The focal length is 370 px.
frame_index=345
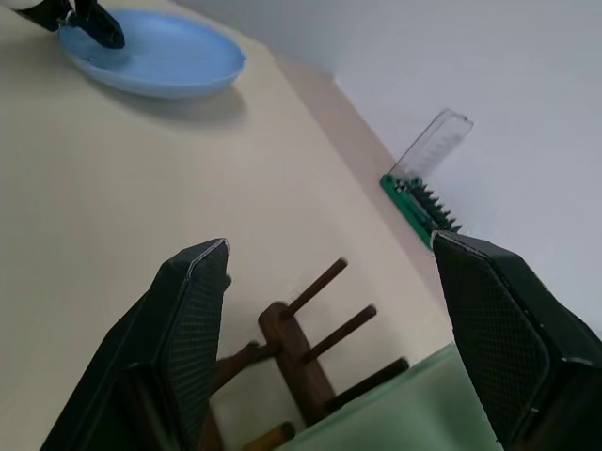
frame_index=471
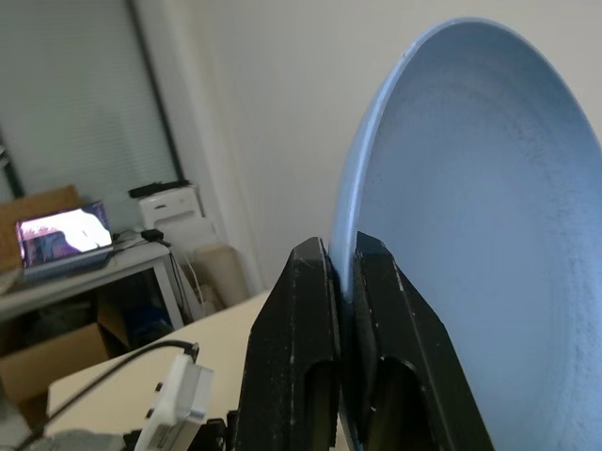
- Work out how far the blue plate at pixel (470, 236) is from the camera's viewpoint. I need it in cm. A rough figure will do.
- It's 15 cm away.
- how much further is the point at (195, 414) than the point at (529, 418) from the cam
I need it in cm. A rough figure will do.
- The gap is 5 cm.
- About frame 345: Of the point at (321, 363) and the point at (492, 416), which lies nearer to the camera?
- That's the point at (492, 416).
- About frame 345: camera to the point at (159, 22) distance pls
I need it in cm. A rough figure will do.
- It's about 46 cm away.
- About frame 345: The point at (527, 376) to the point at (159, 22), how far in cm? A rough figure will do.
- About 53 cm apart.
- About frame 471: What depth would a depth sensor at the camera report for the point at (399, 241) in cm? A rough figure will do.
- Estimated at 12 cm.
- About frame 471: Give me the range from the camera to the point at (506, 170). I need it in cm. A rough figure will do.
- It's roughly 17 cm from the lens.
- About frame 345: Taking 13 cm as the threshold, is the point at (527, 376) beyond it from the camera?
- no
